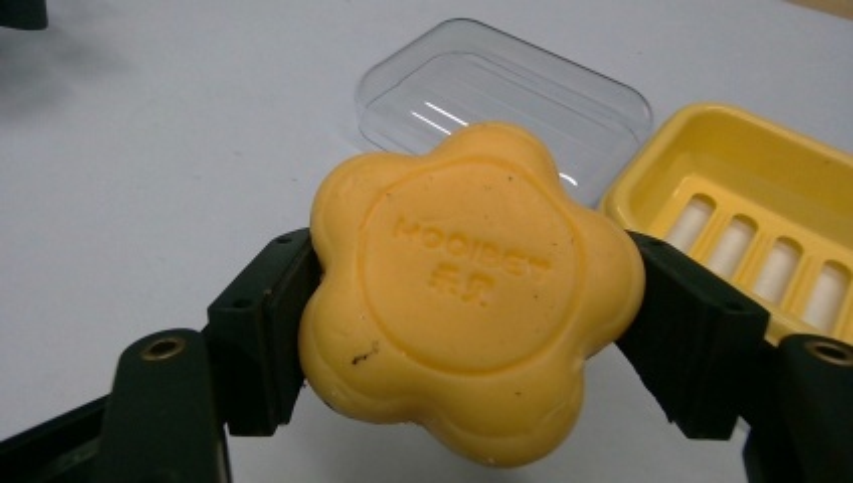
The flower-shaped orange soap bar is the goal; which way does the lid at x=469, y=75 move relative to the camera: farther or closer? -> closer
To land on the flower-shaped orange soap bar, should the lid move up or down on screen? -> down
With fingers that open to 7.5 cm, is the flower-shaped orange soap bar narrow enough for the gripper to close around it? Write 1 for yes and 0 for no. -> 1
